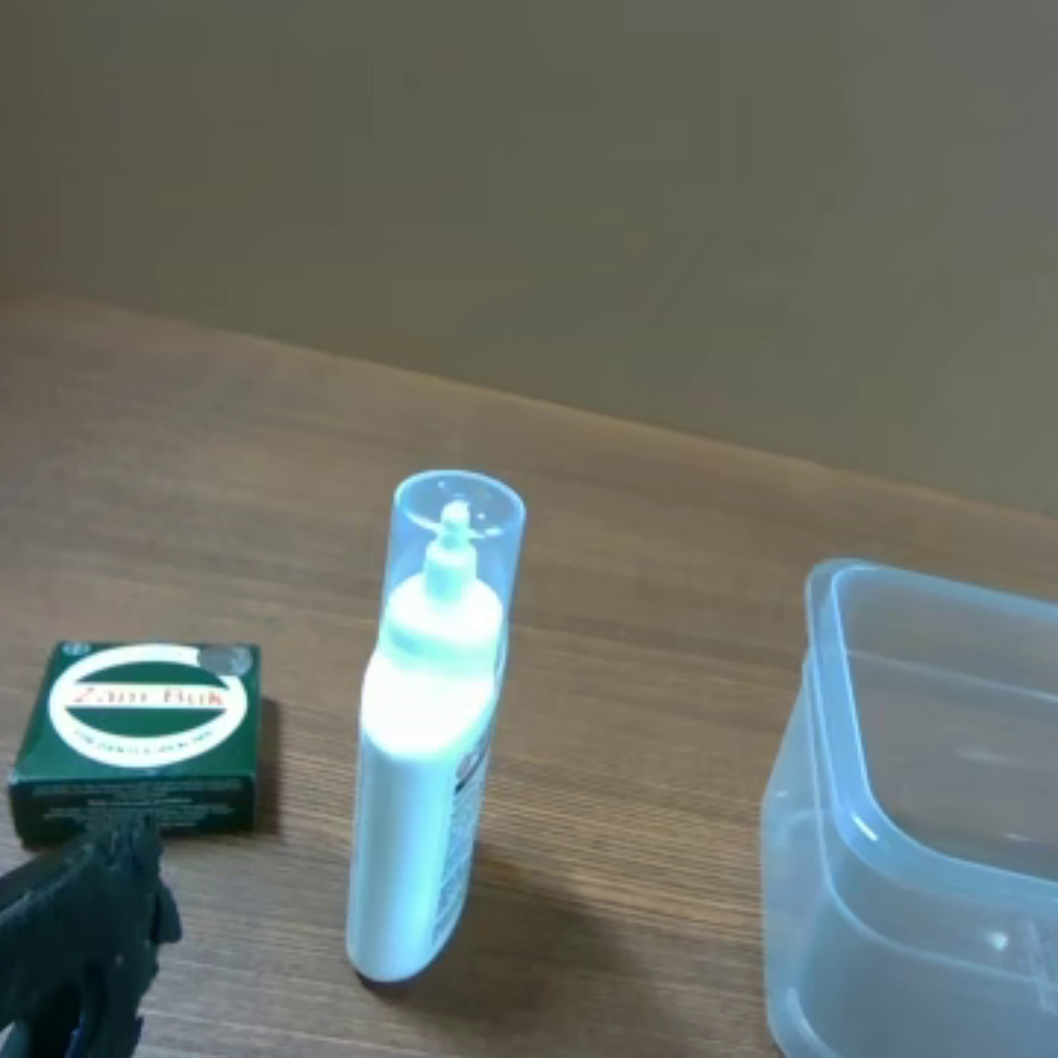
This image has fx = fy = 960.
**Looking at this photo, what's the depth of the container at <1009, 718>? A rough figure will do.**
33 cm.

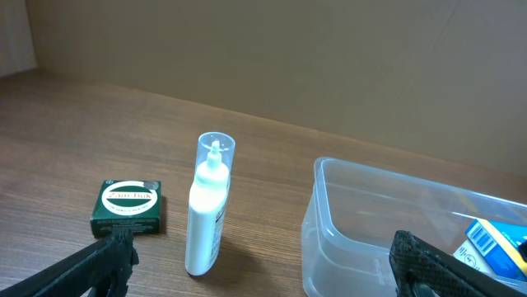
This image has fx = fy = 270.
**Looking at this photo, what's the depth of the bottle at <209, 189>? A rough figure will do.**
21 cm.

